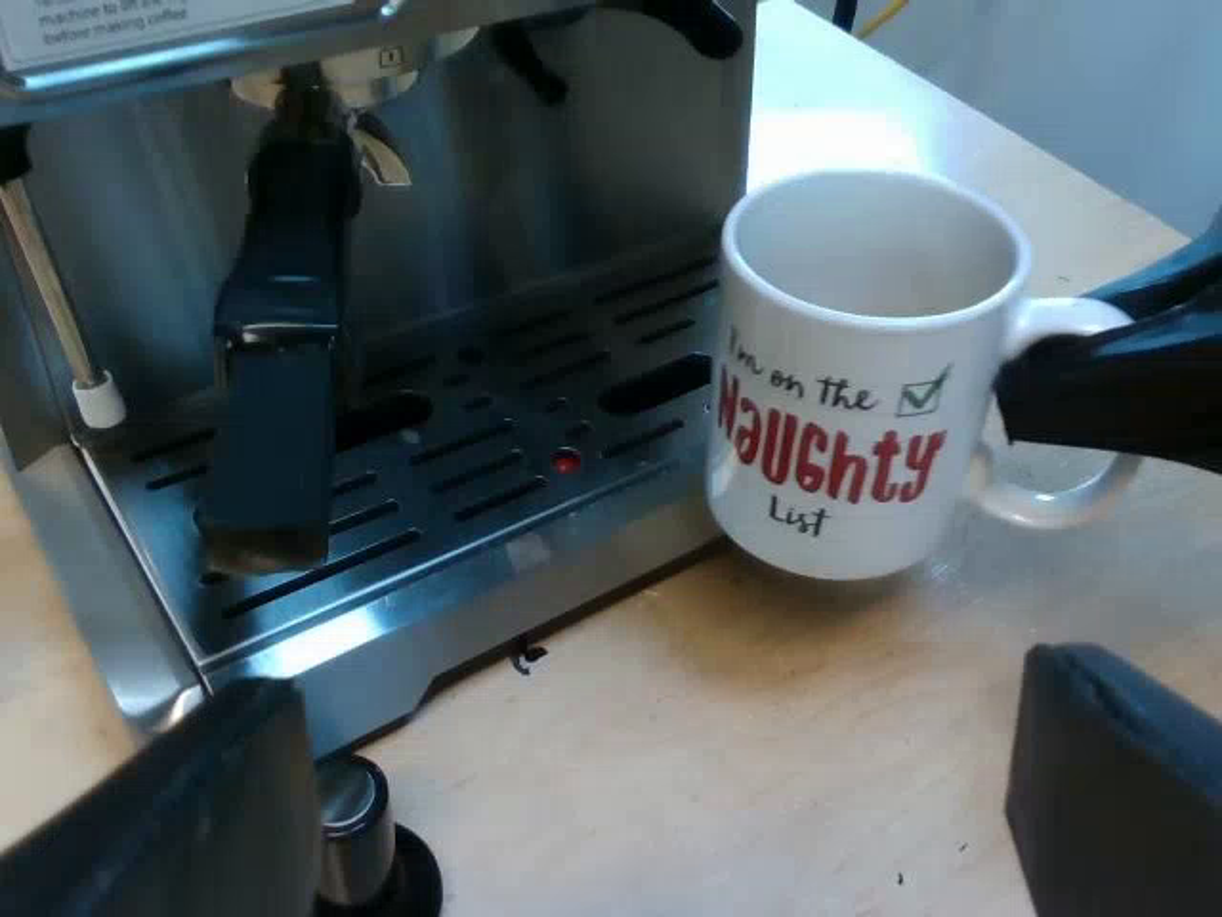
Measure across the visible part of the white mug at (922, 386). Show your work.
Physical span ≈ 11.3 cm
Endpoints: (922, 174), (922, 558)
Span in pixels = 558 − 174 = 384 px
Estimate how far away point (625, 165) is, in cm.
46.0
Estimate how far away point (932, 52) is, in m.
1.47
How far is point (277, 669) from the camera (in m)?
0.34
